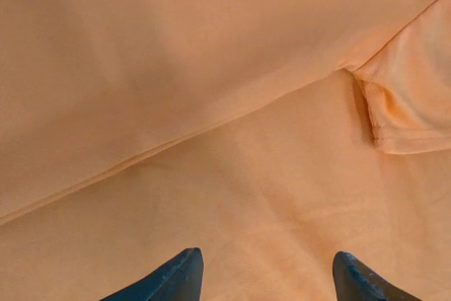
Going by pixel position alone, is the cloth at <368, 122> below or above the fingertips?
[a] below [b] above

b

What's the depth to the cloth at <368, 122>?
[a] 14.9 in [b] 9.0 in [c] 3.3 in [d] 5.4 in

b

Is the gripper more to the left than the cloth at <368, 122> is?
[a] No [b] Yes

b

